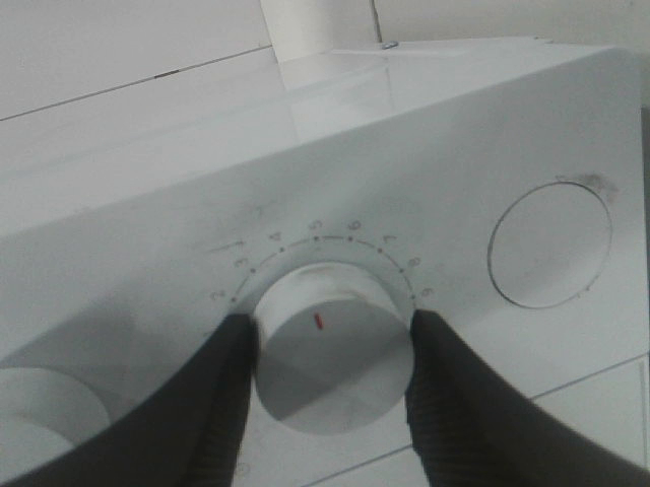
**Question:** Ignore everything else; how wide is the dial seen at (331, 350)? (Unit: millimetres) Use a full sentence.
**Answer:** The width of the dial seen at (331, 350) is 33 millimetres.

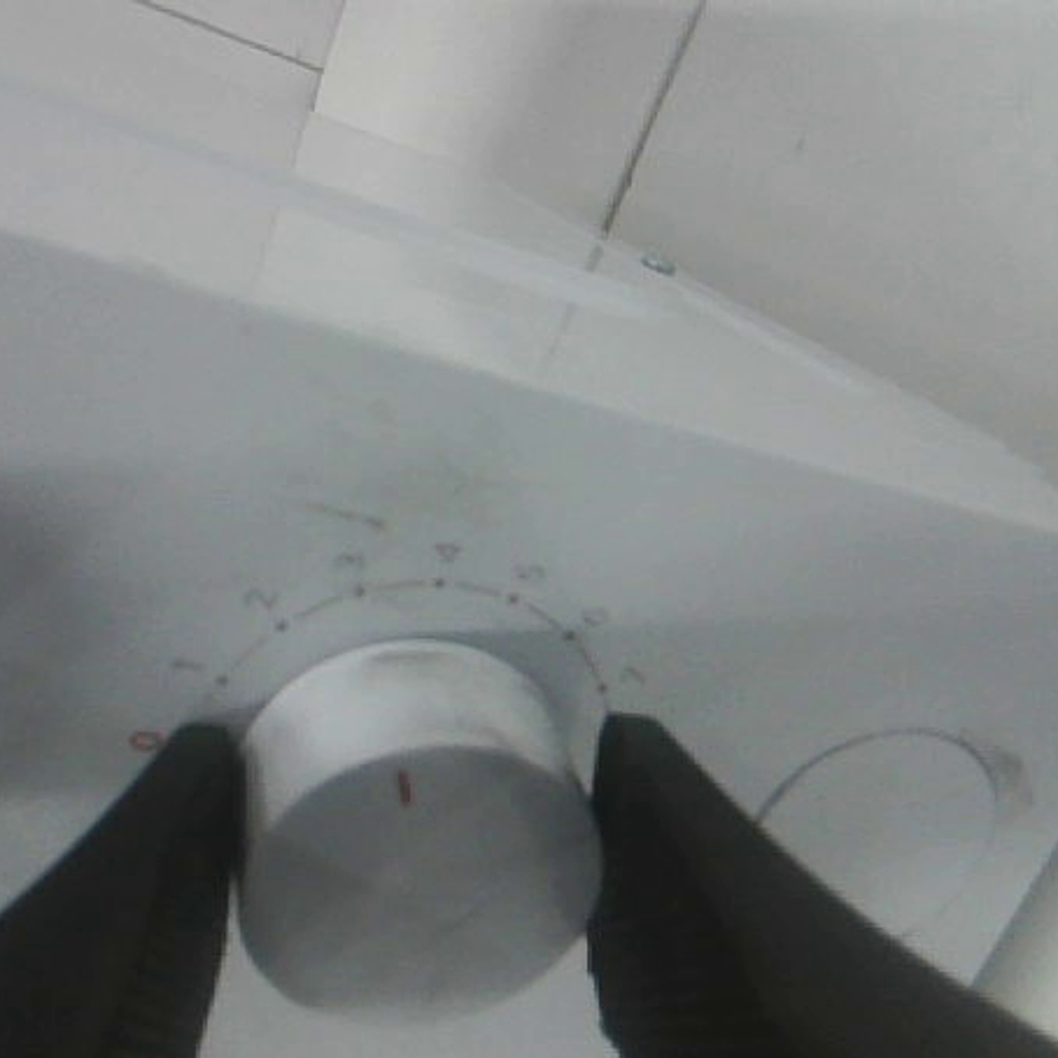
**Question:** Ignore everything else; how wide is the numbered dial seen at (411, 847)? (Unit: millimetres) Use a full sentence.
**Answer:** The width of the numbered dial seen at (411, 847) is 32 millimetres.

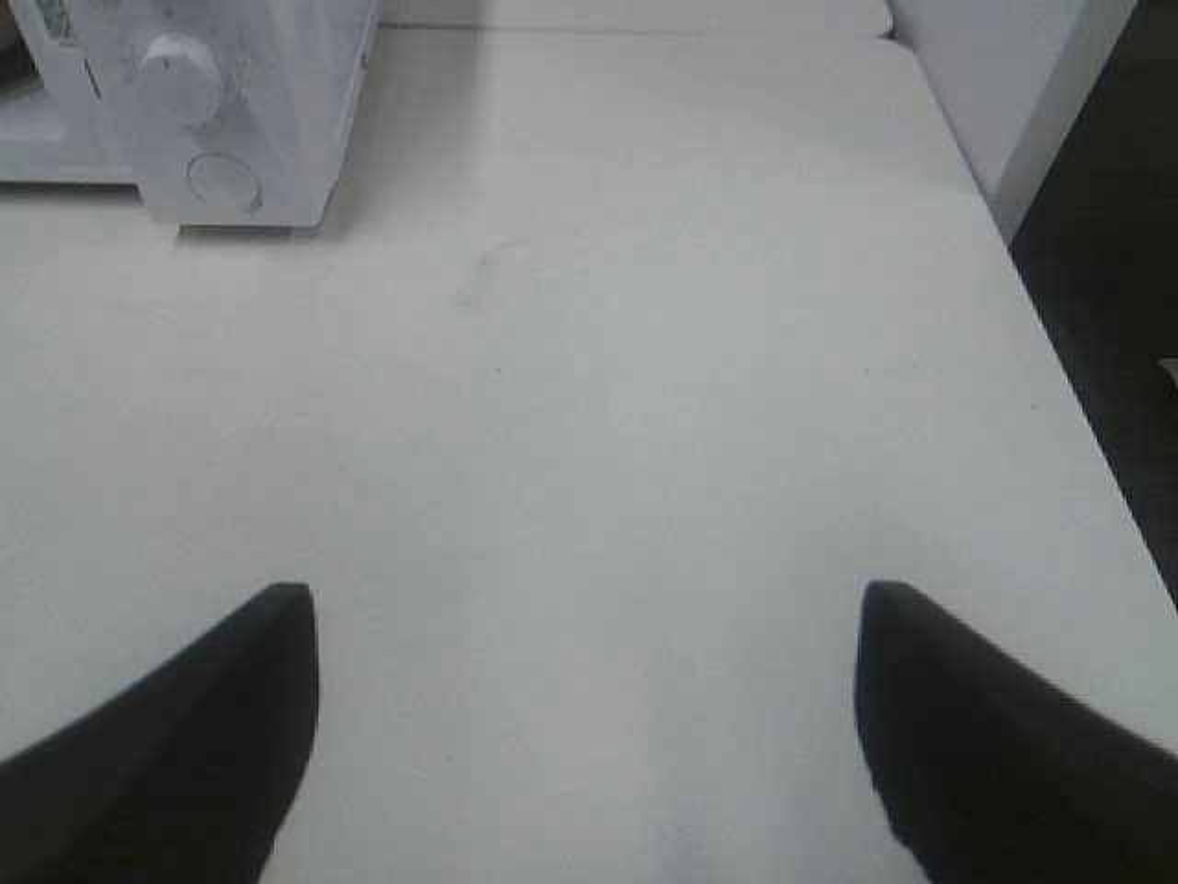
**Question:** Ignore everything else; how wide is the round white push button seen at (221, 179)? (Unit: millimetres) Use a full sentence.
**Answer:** The width of the round white push button seen at (221, 179) is 37 millimetres.

